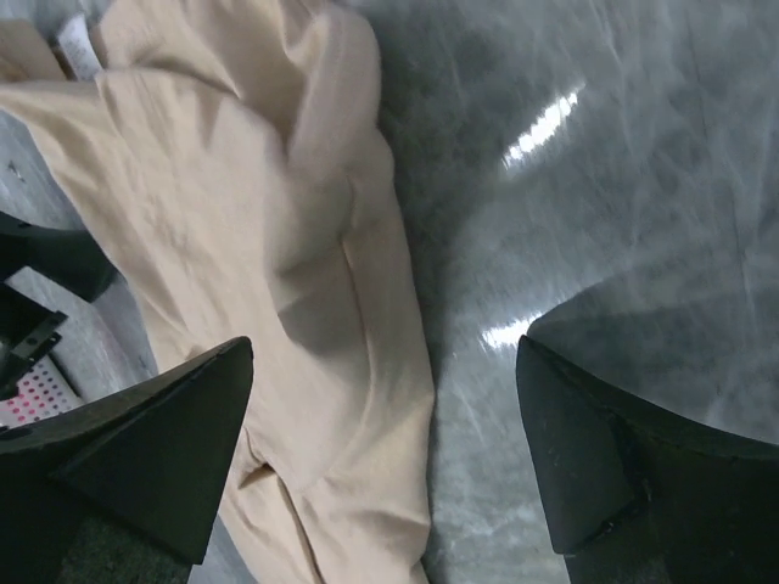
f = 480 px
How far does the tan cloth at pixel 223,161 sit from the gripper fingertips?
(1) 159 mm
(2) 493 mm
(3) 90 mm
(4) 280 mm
(3) 90 mm
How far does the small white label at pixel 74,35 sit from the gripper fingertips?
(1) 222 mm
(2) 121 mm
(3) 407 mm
(1) 222 mm
